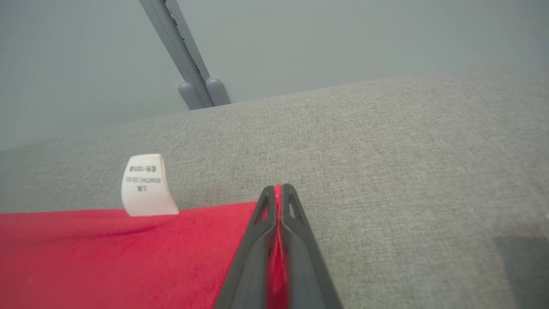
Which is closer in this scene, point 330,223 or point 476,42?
point 330,223

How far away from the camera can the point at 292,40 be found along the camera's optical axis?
419 mm

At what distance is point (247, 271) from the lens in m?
0.06

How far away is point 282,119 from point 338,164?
0.07 meters

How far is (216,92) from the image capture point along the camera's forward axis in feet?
1.65

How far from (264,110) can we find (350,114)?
0.07 m

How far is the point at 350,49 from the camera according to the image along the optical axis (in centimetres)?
43.3

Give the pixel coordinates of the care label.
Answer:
[146, 186]

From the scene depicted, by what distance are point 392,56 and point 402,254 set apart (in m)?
0.49

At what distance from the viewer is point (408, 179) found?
12.2cm

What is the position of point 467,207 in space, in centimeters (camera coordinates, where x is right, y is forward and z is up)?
(10.2, 10.7, -1.9)

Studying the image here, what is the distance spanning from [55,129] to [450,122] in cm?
88.8

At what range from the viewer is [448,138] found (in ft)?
0.44

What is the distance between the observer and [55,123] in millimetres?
576

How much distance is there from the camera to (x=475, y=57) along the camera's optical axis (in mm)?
437

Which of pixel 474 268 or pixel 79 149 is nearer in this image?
pixel 474 268

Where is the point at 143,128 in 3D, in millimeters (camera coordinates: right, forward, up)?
(-129, 208, 42)

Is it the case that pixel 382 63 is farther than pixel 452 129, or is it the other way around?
pixel 382 63
